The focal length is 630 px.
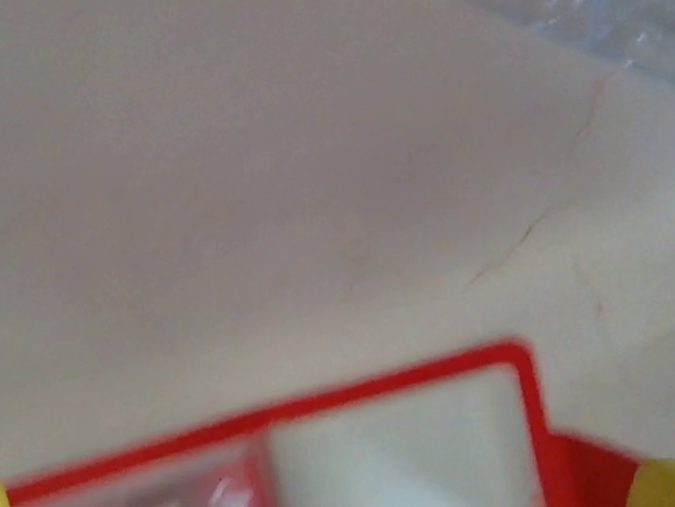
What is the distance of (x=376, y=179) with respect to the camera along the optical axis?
0.614 feet

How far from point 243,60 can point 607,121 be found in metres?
0.12

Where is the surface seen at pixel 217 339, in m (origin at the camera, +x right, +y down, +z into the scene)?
(-0.032, 0.023, 0.167)

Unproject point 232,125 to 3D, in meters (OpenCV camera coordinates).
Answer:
(-0.030, -0.036, 0.177)

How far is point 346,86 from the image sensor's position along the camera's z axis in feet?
0.62

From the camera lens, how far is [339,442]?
172mm

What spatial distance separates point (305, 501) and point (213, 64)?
0.12 m

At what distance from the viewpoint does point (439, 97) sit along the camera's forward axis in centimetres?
19.8

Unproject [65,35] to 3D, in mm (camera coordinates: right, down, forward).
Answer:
(-74, -59, 166)

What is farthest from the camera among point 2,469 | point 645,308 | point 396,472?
point 645,308

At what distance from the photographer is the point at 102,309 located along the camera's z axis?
159 mm

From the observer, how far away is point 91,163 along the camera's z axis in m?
0.16

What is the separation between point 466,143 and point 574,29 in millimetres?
61

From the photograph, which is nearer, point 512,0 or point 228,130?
point 228,130

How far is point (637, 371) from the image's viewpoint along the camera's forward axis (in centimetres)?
20.4

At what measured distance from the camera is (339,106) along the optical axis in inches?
7.37

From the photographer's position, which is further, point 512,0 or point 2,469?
point 512,0

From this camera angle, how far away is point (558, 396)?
0.20 meters

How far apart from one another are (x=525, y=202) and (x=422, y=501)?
0.317 ft

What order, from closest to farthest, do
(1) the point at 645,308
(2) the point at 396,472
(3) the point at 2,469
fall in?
(3) the point at 2,469
(2) the point at 396,472
(1) the point at 645,308

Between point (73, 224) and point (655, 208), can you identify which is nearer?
point (73, 224)

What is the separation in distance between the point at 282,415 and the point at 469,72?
0.12m
